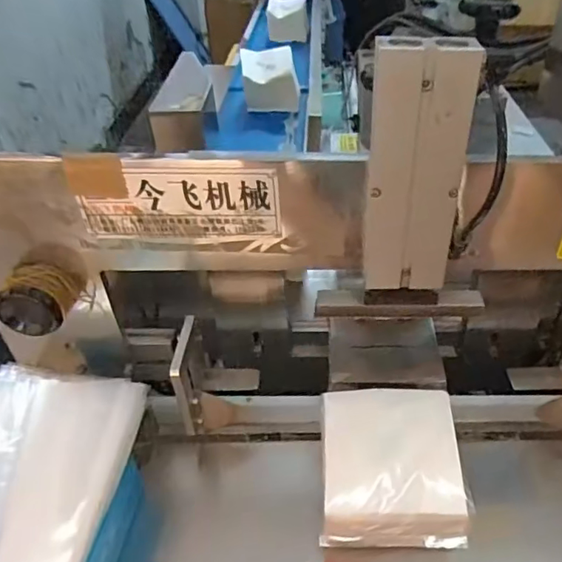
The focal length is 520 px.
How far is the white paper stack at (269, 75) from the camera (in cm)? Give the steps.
Edge pixels: (270, 48), (270, 112)
Real size ~ 14.6 cm
Size in pixels = 112 - 48 = 64 px
Depth = focal length * real size / size in pixels = 520 * 14.6 / 64 = 118.6 cm
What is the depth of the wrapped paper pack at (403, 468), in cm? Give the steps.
Edge pixels: (394, 388), (394, 547)
Real size ~ 13.7 cm
Size in pixels = 547 - 388 = 159 px
Depth = focal length * real size / size in pixels = 520 * 13.7 / 159 = 44.8 cm
